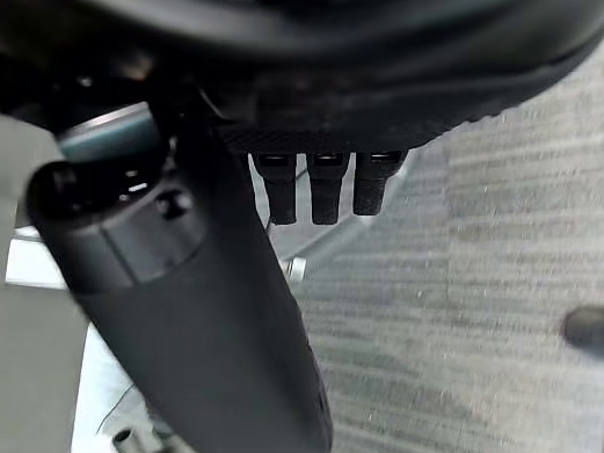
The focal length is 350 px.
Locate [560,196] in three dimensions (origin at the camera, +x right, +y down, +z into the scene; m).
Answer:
(0.387, -0.044, 0.534)

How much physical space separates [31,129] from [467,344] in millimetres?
616

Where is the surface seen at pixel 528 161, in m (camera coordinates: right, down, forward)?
(0.358, -0.101, 0.567)

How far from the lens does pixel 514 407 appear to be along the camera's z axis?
0.518 metres

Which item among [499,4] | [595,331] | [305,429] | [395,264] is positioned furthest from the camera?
[395,264]

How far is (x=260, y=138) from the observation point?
79 millimetres

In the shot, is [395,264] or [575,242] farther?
[395,264]

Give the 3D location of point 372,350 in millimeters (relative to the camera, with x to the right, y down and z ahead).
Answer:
(134, 239, 659)

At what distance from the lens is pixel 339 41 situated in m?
0.047

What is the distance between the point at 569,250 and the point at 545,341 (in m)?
0.138

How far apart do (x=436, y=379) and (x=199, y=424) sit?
621 millimetres

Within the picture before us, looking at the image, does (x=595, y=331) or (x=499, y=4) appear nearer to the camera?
(x=499, y=4)

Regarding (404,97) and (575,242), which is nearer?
(404,97)

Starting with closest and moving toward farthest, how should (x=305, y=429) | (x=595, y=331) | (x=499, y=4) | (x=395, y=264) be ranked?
(x=499, y=4) → (x=305, y=429) → (x=595, y=331) → (x=395, y=264)

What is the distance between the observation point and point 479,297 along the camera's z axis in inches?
22.51

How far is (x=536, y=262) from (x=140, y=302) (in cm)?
61.8

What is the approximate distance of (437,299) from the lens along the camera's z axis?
608 millimetres

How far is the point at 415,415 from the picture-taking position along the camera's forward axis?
594 millimetres

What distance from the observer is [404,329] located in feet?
2.072

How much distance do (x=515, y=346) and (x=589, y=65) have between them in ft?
1.452

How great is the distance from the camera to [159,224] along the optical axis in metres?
0.046

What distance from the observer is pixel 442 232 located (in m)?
0.624

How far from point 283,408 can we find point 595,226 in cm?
60.8
